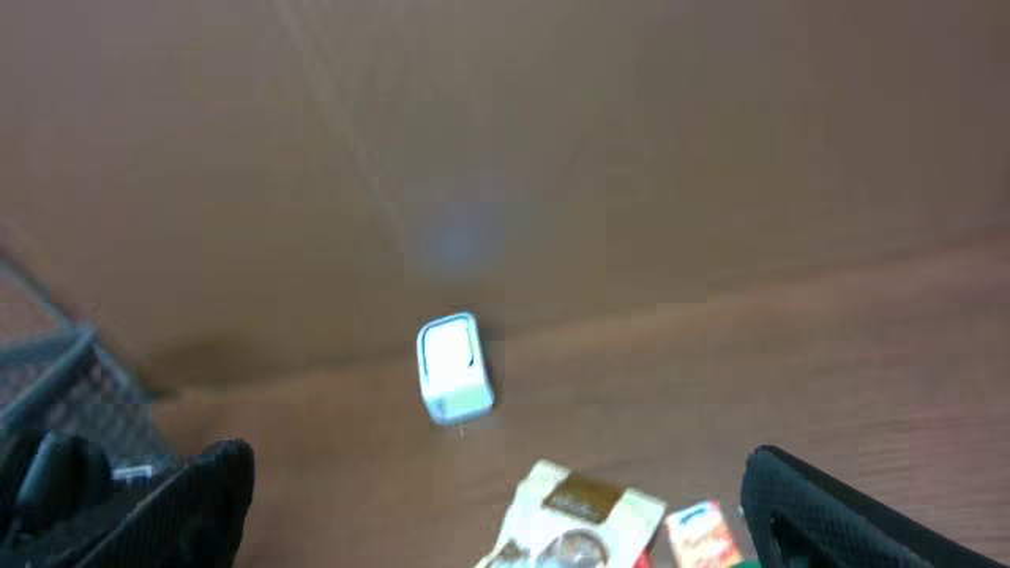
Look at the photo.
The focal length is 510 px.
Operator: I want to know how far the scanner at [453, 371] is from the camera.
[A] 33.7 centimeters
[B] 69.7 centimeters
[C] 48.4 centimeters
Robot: [B]
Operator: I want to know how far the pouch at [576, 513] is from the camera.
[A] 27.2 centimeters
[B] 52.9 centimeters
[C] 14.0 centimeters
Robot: [B]
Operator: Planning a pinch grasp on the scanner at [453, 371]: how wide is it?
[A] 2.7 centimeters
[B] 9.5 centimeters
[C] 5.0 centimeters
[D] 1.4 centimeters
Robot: [B]
